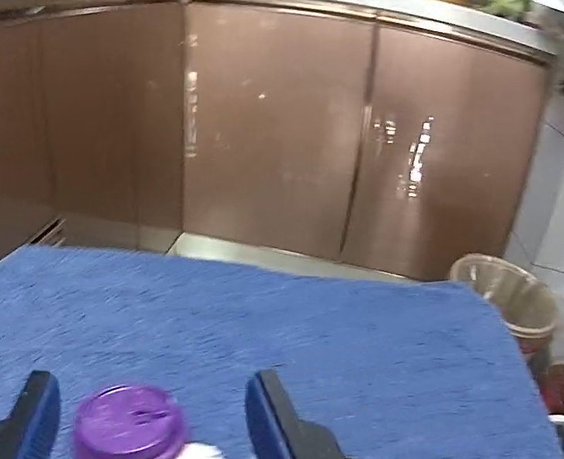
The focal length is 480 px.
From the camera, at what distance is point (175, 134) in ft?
3.747

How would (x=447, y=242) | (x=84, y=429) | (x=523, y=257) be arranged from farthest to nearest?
1. (x=447, y=242)
2. (x=523, y=257)
3. (x=84, y=429)

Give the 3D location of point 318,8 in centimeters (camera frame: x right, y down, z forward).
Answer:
(10.7, -50.4, 102.1)

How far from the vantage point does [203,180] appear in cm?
125.7

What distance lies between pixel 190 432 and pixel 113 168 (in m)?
0.612

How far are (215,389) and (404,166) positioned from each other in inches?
36.17

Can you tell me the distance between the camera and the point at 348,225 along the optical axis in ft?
4.123

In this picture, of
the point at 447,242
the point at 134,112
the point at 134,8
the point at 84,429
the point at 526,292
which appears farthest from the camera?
the point at 447,242

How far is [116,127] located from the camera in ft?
2.637

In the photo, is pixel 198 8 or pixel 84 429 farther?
pixel 198 8

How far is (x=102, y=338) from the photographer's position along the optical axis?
0.394 m

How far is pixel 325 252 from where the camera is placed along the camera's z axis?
1.304 metres

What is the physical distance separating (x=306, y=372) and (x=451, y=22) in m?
0.916

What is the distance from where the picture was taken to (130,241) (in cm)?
97.2

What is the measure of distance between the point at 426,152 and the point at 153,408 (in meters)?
0.995

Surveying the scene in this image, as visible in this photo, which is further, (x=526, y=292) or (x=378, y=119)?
(x=378, y=119)

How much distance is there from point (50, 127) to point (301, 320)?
42.5cm

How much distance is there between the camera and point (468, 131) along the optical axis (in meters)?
1.099

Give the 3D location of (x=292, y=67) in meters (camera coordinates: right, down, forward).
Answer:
(0.038, -0.381, 1.093)

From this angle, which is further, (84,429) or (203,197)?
(203,197)

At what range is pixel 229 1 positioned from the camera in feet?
3.400

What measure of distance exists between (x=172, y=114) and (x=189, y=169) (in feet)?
0.640

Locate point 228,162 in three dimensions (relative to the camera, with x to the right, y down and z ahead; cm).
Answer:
(-13.7, -17.2, 122.5)
